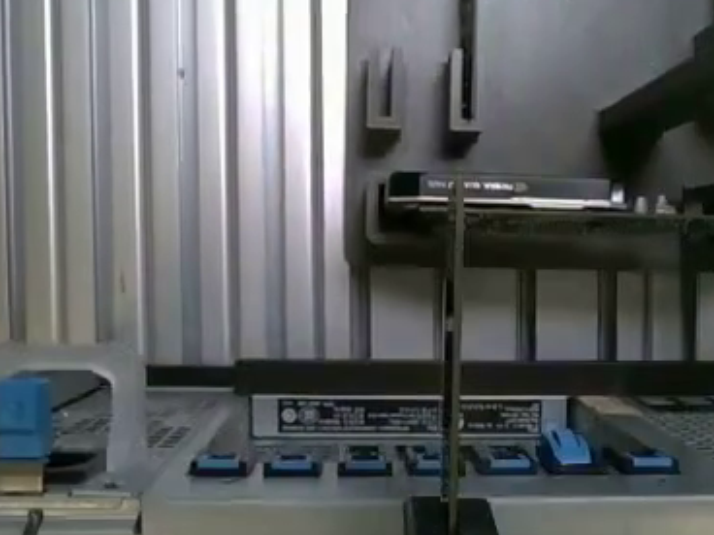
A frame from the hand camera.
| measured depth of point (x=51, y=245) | 0.36 m. |
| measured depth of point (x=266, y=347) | 0.36 m. |
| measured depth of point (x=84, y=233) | 0.36 m. |
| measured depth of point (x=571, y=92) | 0.35 m. |
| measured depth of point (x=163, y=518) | 0.19 m. |
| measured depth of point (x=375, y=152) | 0.35 m. |
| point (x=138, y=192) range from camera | 0.36 m. |
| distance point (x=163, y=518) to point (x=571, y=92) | 0.26 m. |
